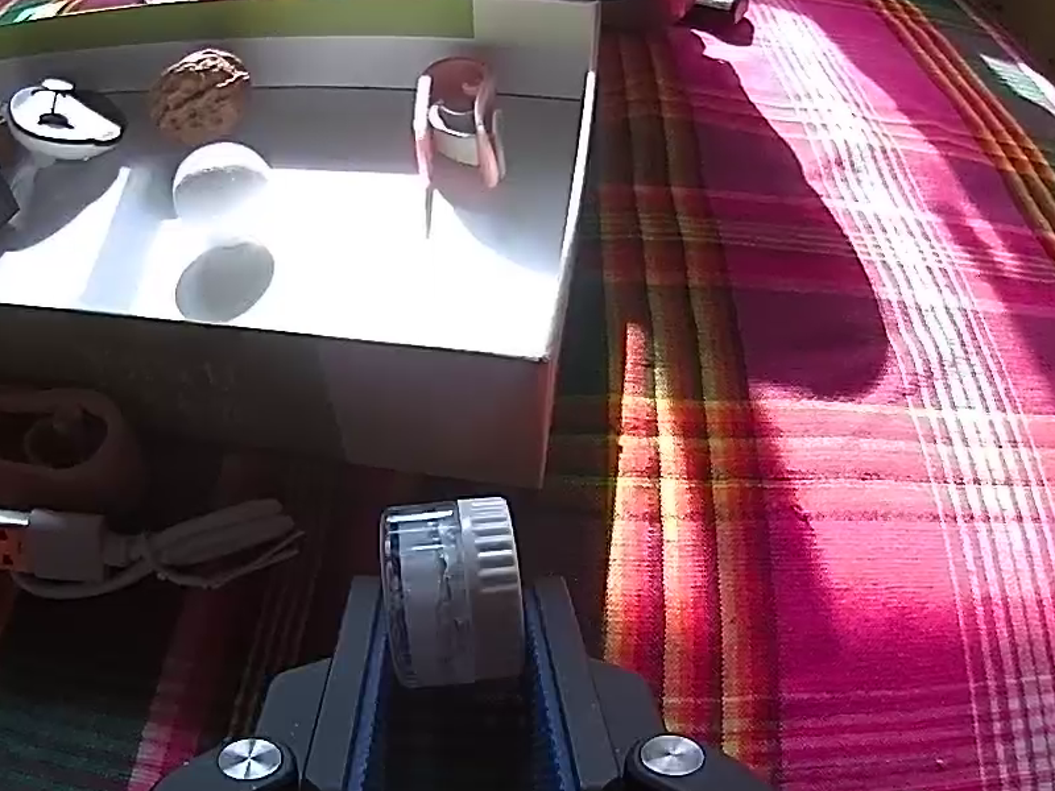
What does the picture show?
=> It shows a gripper holding a small round container near an open box of small objects on a bright striped cloth.
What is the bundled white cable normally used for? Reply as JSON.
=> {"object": "white cable", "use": "charging or connecting electronic devices"}
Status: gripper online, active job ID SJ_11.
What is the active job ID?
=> The active job ID is SJ_11.
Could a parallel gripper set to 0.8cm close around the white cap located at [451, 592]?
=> No
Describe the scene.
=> A gripper holds a small clear container with a ridged white lid above a colourful striped cloth. Beyond it is an open box with a white interior, holding a few small items including a white ball and a brown, wrinkled round object. A bundled white cable lies to the left, and bright sunlight casts strong shadows across the scene.
